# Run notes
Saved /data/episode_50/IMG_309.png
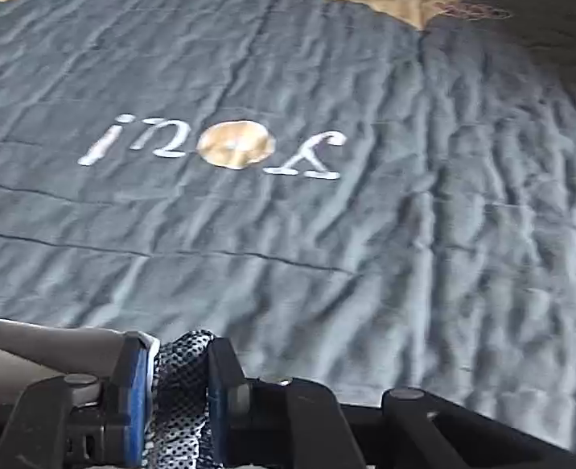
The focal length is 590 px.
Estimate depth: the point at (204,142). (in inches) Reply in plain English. The camera is 18.8 inches from the point at (204,142).
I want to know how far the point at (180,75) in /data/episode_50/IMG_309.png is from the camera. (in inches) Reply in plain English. It's roughly 21.7 inches from the lens.
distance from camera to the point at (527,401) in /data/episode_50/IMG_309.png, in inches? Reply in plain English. Approximately 12.1 inches.
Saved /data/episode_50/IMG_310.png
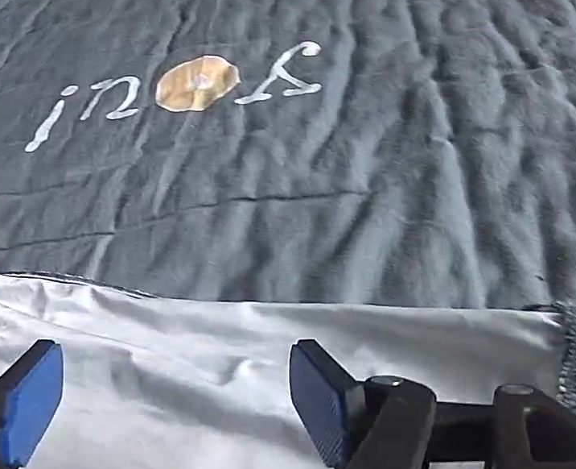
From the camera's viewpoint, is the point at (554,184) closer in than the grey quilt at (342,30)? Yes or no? yes
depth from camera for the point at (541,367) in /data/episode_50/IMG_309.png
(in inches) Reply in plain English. I'd estimate 12.7 inches.
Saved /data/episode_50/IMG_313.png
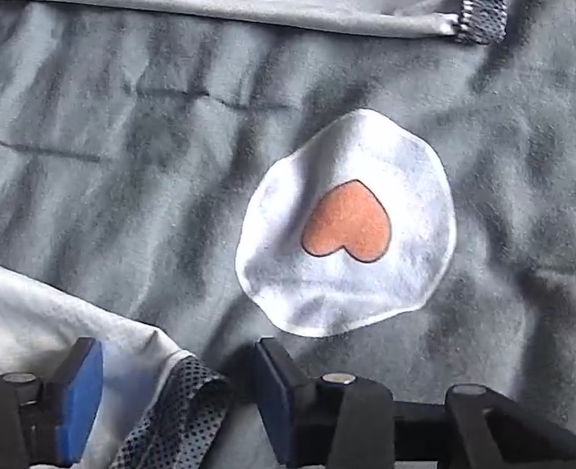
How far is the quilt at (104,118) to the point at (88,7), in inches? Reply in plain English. approx 2.2 inches
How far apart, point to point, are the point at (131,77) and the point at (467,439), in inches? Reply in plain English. Straight line: 6.8 inches.
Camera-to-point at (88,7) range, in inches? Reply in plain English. Around 8.7 inches.
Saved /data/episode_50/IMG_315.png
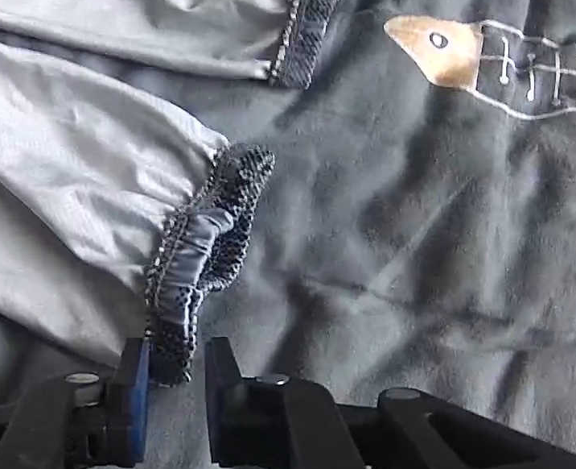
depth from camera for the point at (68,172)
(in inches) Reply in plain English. It's 8.0 inches away.
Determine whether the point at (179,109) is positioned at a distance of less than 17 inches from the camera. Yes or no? yes
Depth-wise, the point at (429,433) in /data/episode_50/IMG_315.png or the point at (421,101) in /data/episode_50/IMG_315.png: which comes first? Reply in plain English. The point at (429,433) in /data/episode_50/IMG_315.png is closest.
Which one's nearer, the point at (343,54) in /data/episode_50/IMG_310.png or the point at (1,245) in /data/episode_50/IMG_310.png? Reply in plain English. Should be the point at (1,245) in /data/episode_50/IMG_310.png.
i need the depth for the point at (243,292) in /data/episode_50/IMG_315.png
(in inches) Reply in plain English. About 8.0 inches.
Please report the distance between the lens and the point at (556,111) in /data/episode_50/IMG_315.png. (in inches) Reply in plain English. That's 9.2 inches.
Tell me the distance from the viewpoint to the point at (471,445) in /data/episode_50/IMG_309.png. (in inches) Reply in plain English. Maybe 3.2 inches.
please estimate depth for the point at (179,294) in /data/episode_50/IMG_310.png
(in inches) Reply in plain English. Depth: 10.8 inches.
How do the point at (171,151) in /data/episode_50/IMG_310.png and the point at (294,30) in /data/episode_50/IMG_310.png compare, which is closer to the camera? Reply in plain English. Pretty sure it's the point at (171,151) in /data/episode_50/IMG_310.png.
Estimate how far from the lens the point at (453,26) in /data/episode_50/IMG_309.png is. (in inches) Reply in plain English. Around 26.2 inches.
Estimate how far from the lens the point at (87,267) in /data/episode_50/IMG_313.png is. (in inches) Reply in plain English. Maybe 6.9 inches.
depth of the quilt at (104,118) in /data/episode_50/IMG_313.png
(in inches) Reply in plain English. Approximately 7.9 inches.
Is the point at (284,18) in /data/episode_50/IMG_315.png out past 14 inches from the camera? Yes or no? no
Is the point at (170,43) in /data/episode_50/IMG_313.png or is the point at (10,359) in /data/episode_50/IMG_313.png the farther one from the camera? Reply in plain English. The point at (170,43) in /data/episode_50/IMG_313.png sits farther back.
